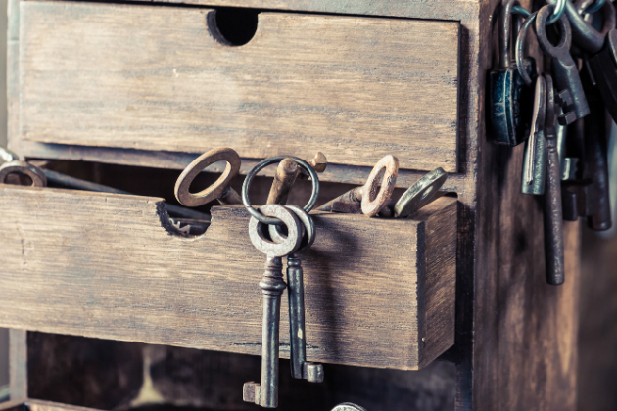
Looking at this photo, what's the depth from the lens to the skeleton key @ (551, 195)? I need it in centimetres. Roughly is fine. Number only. 92
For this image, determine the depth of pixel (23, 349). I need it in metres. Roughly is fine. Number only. 0.97
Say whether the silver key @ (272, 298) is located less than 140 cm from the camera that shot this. Yep
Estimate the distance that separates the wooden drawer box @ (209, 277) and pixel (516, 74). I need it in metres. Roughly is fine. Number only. 0.16
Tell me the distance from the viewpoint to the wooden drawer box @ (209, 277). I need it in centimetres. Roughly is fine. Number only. 87
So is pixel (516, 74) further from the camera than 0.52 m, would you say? Yep
